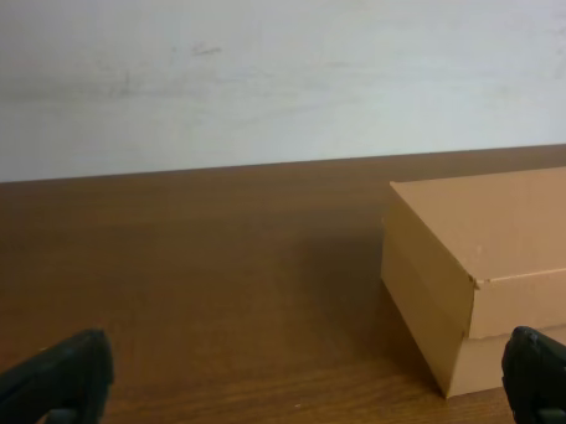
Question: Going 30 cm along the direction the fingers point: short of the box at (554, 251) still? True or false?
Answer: False.

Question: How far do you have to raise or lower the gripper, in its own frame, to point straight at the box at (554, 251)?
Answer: 6.2 cm down.

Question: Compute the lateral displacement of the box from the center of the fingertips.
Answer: 15.0 cm right.

